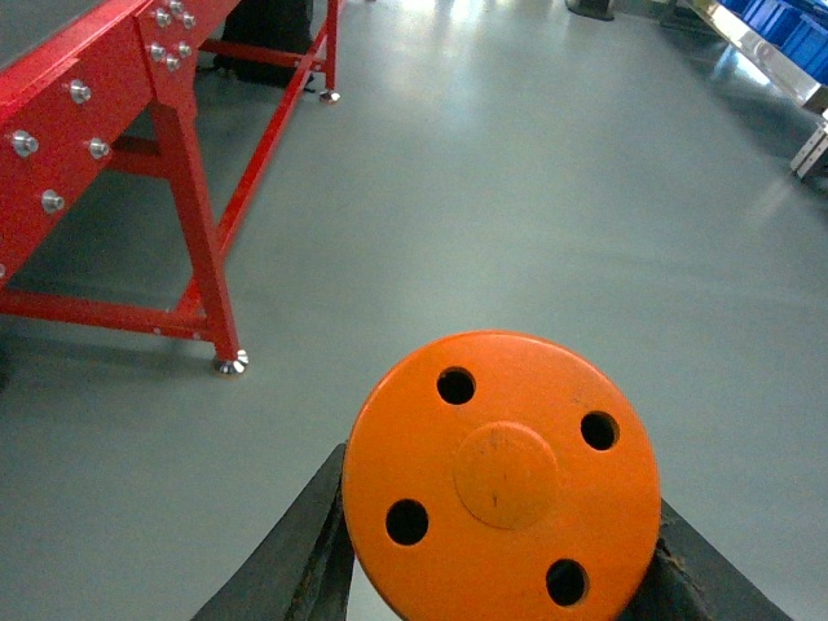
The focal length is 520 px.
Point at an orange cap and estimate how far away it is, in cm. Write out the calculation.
Position in the image: (503, 497)
Edges: (343, 476), (656, 476)
Size in the image = 656 - 343 = 313 px
Actual size ≈ 4.5 cm
Distance = focal length * actual size / size in the image = 520 * 4.5 / 313 = 7.5 cm
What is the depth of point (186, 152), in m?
0.737
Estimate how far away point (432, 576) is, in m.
0.069
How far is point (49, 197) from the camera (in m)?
0.446
